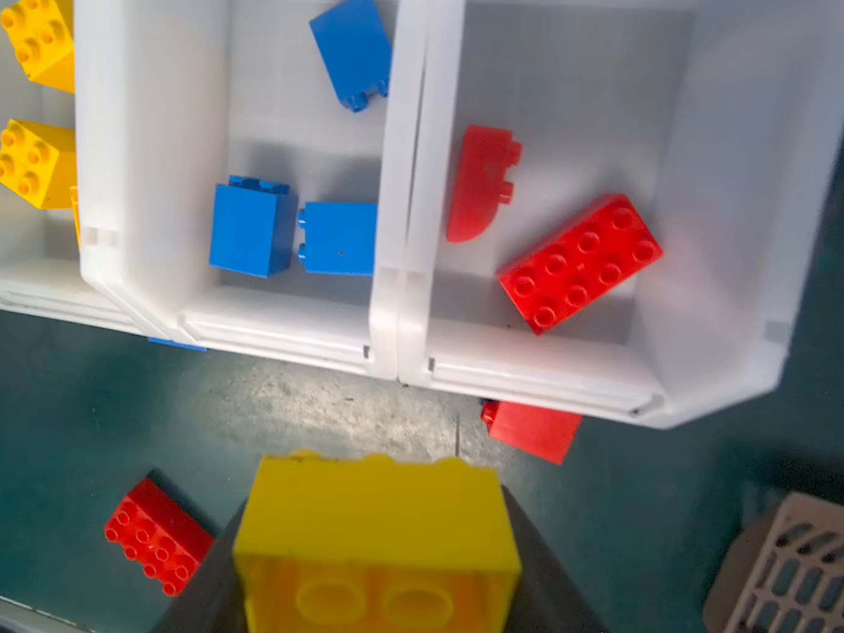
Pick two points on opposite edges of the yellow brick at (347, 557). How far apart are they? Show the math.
True size ≈ 4.6 cm
Edges: (234, 552), (520, 566)
Size in the image = √((520 − 234)² + (566 − 552)²) = 286 px
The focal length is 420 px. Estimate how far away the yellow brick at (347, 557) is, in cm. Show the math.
Distance = focal length × true size / size in the image = 420 × 4.6 / 286 = 6.8 cm
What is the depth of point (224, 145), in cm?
22.4
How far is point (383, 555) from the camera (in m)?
0.066
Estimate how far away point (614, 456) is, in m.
0.222
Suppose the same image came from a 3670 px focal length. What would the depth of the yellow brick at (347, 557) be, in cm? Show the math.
Distance = focal length × true size / size in the image = 3670 × 4.6 / 286 = 59.0 cm
